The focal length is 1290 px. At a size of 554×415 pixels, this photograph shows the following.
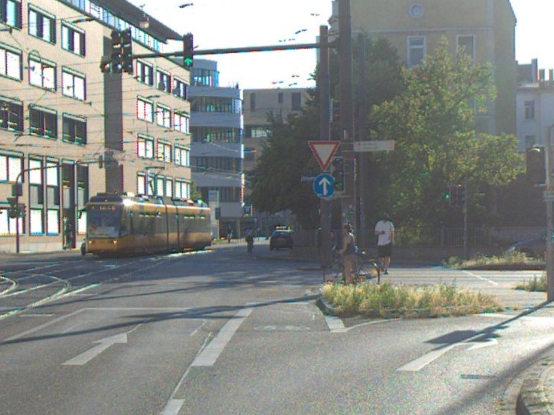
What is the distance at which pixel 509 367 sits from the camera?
14575 millimetres

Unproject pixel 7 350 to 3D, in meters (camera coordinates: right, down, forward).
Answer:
(-3.45, 1.76, 16.90)

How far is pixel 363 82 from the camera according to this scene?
2529 inches

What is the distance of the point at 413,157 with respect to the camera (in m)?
59.1

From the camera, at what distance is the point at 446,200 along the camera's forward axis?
58.3m

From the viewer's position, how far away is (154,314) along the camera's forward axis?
23.7 metres

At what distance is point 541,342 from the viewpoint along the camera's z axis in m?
17.6

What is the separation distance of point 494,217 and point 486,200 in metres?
7.01

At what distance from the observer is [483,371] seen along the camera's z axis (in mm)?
14138

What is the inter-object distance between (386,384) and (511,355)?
11.3 ft

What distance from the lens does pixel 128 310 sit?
25.5m

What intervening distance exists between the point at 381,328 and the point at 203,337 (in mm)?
3189

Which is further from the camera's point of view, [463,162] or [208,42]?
[463,162]

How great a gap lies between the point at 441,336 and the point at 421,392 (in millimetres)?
6129

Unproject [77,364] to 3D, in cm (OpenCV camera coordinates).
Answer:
(-229, 173, 1510)

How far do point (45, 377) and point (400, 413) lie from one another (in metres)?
4.48

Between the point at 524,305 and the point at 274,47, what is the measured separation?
1166 cm

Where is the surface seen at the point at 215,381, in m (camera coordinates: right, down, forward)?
(-0.63, 1.71, 13.32)

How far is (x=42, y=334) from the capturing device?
1941cm
